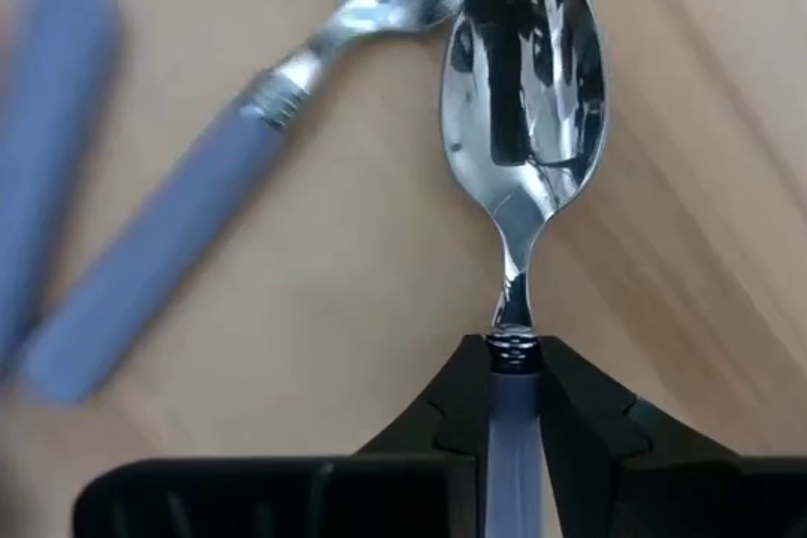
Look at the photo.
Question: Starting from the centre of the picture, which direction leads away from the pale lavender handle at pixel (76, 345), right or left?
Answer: Right.

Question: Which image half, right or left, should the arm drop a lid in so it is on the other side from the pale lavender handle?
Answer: Right.

